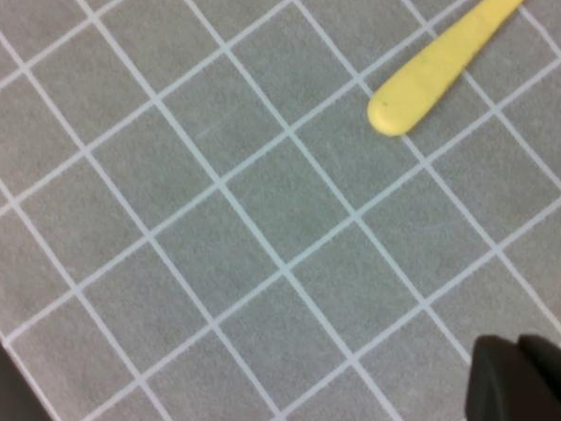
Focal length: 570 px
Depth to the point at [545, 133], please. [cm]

Roughly 25.2 centimeters from the viewpoint.

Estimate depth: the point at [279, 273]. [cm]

The point at [279, 273] sits about 24.8 centimeters away.

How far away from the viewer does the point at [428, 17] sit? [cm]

It's 26.0 centimeters away.

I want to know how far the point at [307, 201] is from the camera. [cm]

25.1 centimeters or so.

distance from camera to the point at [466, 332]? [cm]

The camera is 24.2 centimeters from the point at [466, 332].

